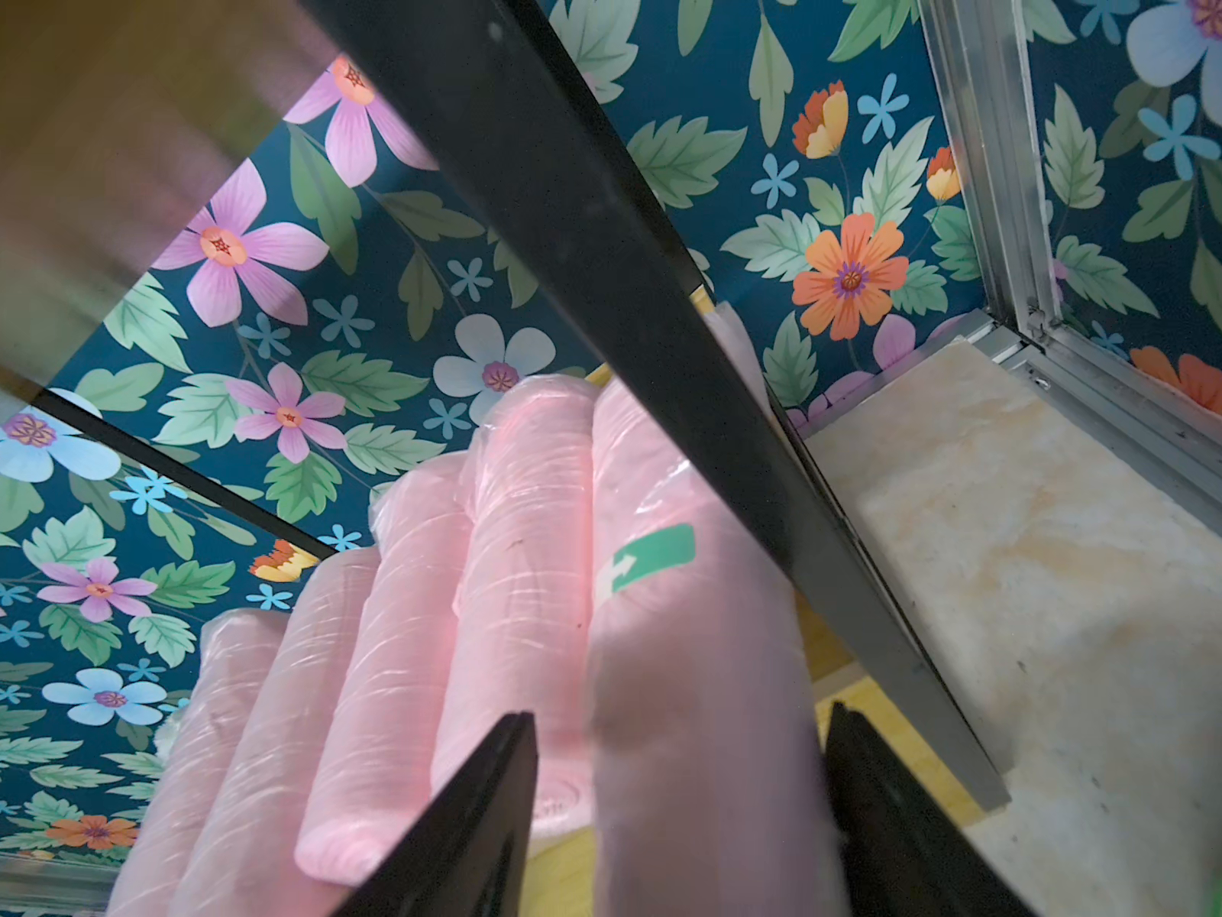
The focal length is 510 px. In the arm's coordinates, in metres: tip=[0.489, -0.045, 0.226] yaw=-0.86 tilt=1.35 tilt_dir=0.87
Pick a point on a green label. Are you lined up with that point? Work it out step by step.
Green label: pixel (650, 555)
Spot straight below the gripper: (692, 743)
Error right in the image ~ 0.003 m
Error up in the image ~ 0.026 m
Image right, in the arm's axes = (cos(yaw), sin(yaw)) = (cos(-0.86), sin(-0.86)) = (0.652, -0.758)
Image up, in the arm's axes = (-sin(yaw), cos(yaw)) = (0.758, 0.652)
Move = error right * image right + error up * image up = 0.003 * (0.652, -0.758) + 0.026 * (0.758, 0.652) = (0.022, 0.015) m
Target = tip + move = (0.489, -0.045) + (0.022, 0.015) = (0.511, -0.030) m
Distance to move = sqrt(0.022**2 + 0.015**2) = 0.027 m
Lined up (within 0.02 m)? 0.027 >= 0.02, so no
